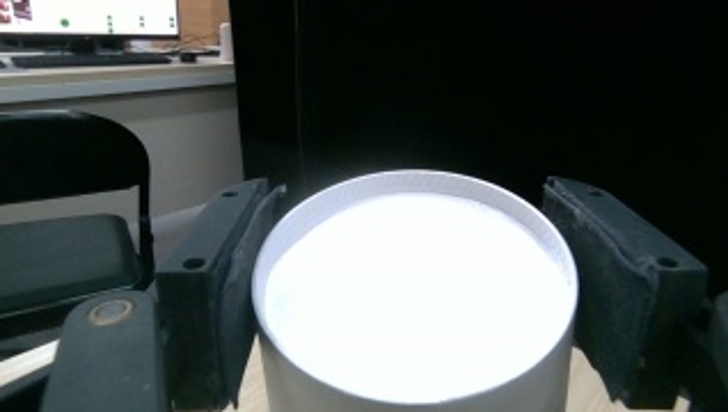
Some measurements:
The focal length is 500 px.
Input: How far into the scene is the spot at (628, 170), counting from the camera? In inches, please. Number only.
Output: 38.5
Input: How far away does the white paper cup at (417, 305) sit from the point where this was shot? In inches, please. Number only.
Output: 3.2
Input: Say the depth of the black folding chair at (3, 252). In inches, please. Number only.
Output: 40.7
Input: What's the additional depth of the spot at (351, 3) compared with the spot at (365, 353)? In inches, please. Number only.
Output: 50.4
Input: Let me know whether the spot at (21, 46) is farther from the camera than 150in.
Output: no
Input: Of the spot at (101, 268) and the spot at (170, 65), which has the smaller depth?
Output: spot at (101, 268)
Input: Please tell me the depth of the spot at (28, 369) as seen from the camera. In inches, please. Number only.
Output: 16.3
